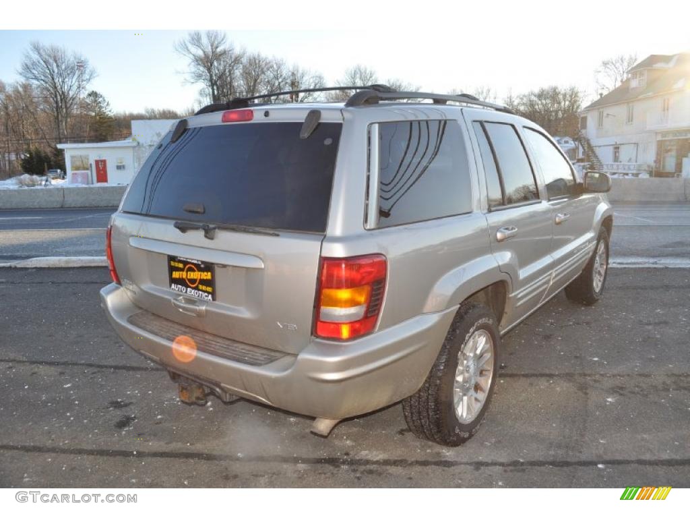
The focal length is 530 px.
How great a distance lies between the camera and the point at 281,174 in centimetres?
257

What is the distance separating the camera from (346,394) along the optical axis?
2.32m

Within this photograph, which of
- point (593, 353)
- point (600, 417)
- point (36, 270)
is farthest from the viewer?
point (36, 270)

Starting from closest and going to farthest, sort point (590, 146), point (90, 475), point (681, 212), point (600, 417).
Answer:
point (90, 475) → point (600, 417) → point (681, 212) → point (590, 146)

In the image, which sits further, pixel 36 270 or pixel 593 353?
pixel 36 270

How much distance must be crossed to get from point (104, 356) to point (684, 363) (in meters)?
4.69

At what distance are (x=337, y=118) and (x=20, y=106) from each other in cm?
9257

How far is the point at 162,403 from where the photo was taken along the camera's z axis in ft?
11.8

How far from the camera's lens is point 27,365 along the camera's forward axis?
4.30 m

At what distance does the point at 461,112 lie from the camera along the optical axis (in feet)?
10.7

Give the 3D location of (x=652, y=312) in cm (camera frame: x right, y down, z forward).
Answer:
(313, 54, 539)

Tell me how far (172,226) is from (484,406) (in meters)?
2.09

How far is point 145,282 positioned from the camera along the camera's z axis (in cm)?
301

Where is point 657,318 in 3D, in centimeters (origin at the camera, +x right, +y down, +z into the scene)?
(308, 59, 521)

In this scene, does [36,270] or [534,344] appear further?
[36,270]

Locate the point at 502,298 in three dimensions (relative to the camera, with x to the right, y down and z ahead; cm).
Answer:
(101, 25, 341)

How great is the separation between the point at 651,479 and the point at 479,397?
943mm

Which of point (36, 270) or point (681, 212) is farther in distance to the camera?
point (681, 212)

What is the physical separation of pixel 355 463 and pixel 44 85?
297 ft

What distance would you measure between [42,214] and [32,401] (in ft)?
49.2

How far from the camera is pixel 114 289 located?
331 cm

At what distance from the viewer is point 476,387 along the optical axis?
10.5 ft

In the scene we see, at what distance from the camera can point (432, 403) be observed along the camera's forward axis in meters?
2.81
